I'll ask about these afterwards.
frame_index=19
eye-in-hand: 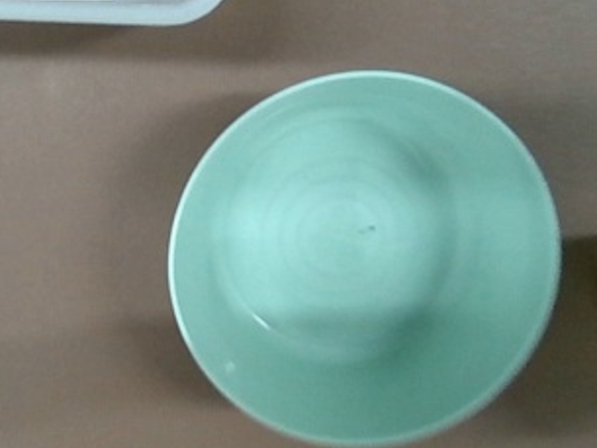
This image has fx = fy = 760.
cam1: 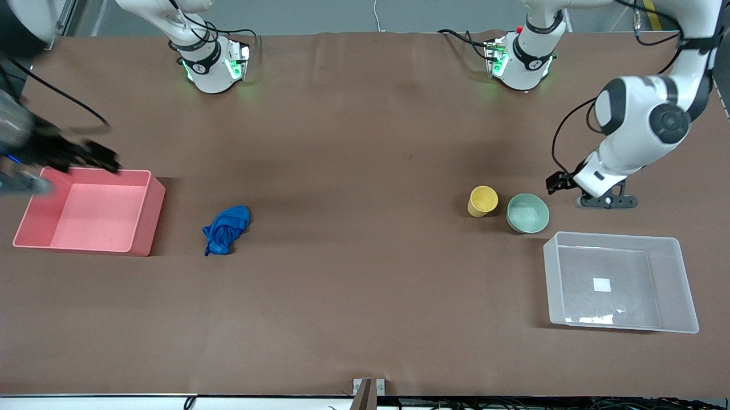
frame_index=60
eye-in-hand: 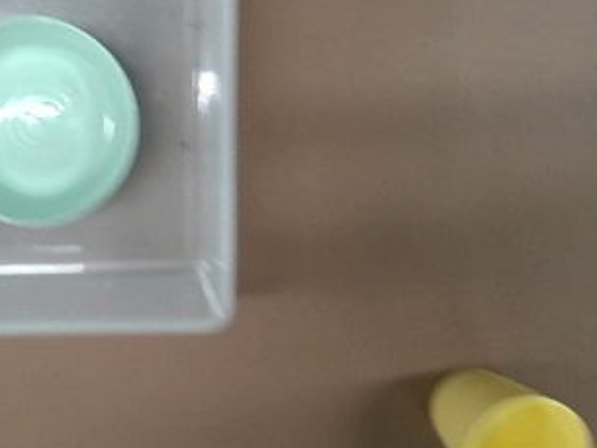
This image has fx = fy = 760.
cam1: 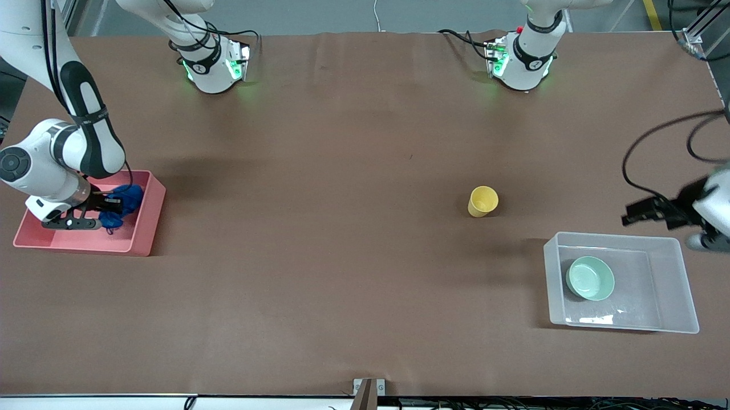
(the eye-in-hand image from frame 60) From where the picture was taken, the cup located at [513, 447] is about 0.530 m away.
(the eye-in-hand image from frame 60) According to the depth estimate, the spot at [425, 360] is 0.543 m from the camera.
